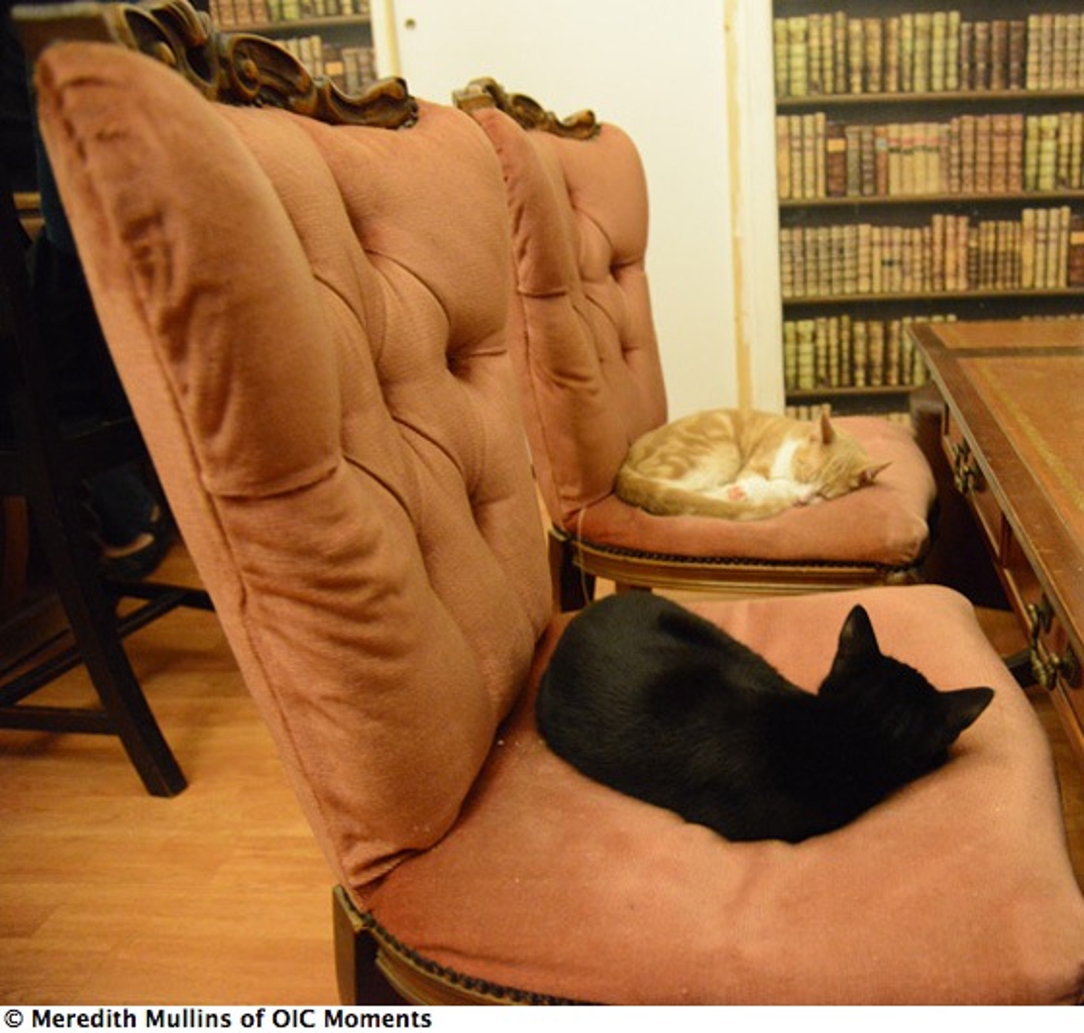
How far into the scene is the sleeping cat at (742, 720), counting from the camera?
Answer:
roughly 135 cm
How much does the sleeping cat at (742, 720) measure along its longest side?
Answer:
roughly 35 cm
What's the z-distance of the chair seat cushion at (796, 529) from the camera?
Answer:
roughly 183 cm
